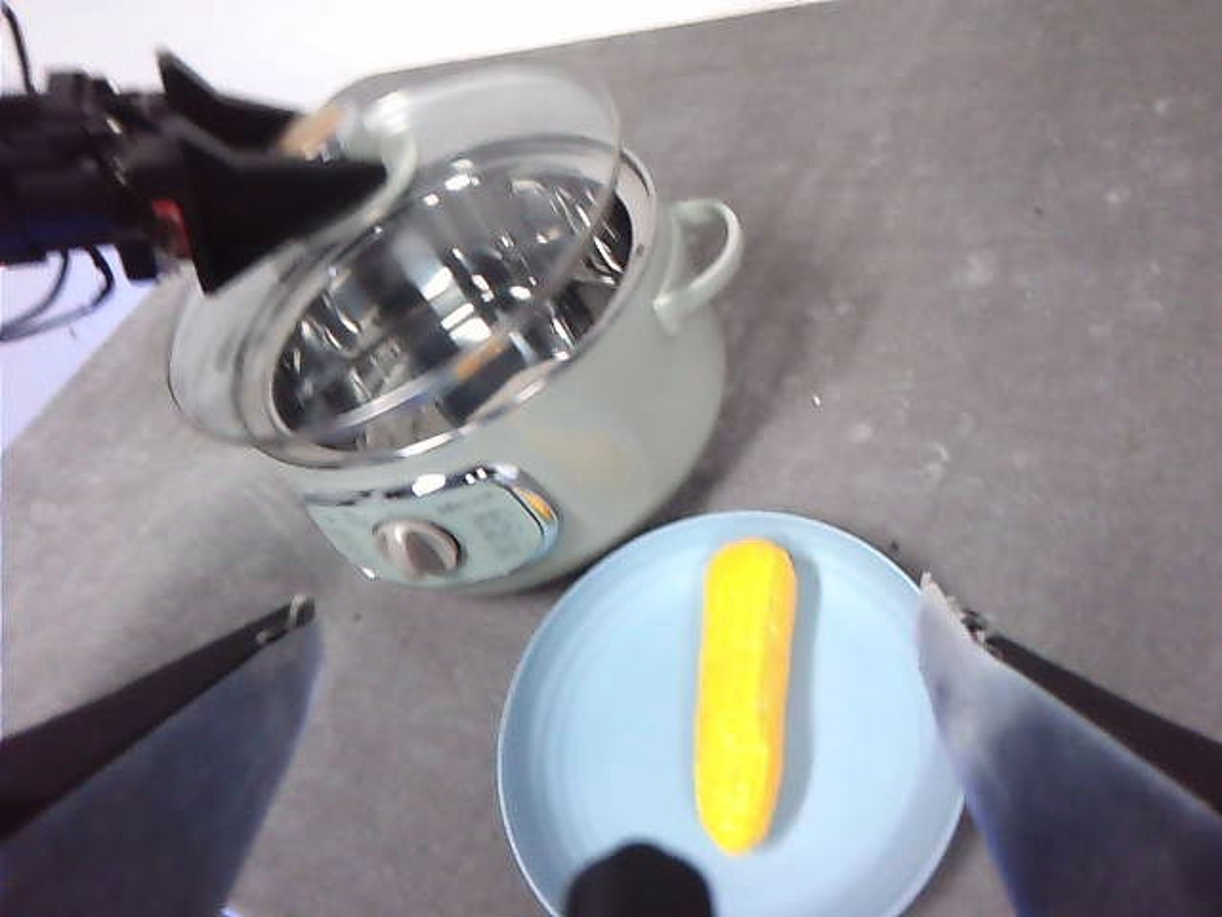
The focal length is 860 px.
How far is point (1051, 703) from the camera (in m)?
0.100
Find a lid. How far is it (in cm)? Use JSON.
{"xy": [401, 266], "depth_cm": 50.7}
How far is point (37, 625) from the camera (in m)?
0.589
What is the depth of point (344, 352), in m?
0.491
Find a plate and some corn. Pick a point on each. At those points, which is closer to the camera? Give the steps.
Plate: at (571, 763), depth ~ 38.6 cm
Corn: at (747, 686), depth ~ 34.5 cm
Comparison: 34.5 < 38.6
Closer: corn
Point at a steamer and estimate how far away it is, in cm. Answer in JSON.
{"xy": [571, 442], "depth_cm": 38.1}
